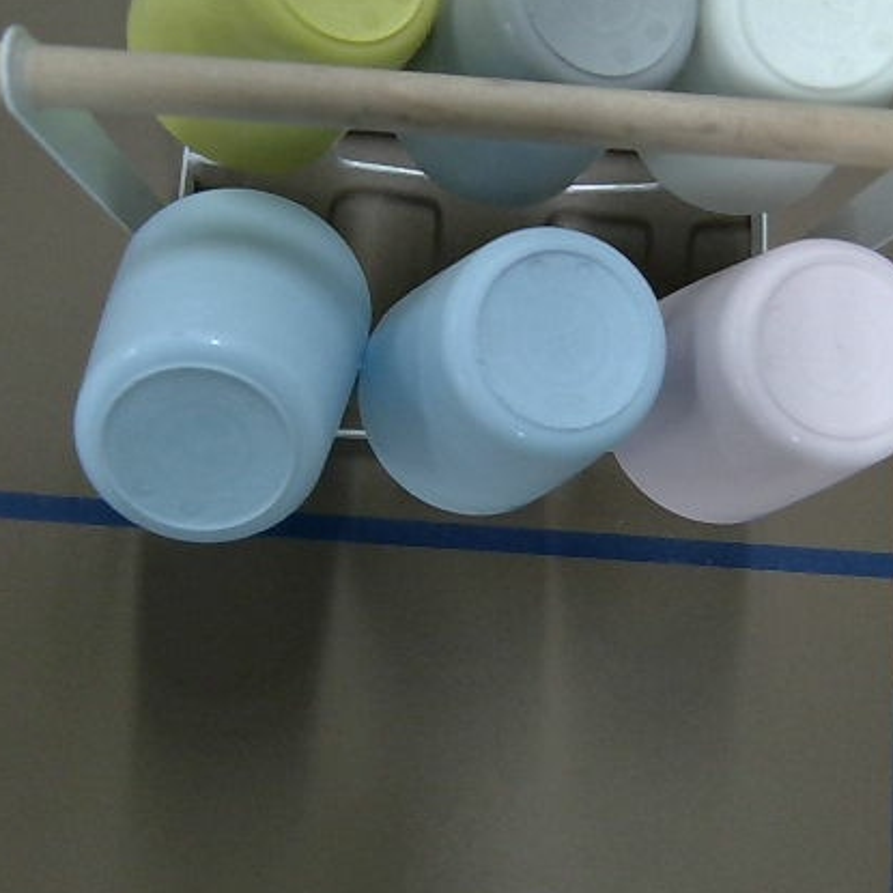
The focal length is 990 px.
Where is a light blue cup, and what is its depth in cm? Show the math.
Position in the image: (515, 369)
Opposite edges: (446, 272), (578, 470)
Size in pixels = sqrt((578 - 446)**2 + (470 - 272)**2) = 238 px
Physical size ~ 5.8 cm
Depth = focal length * physical size / size in pixels = 990 * 5.8 / 238 = 24.1 cm
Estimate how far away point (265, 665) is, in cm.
37.2
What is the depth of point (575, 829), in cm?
37.2
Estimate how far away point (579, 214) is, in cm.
40.3
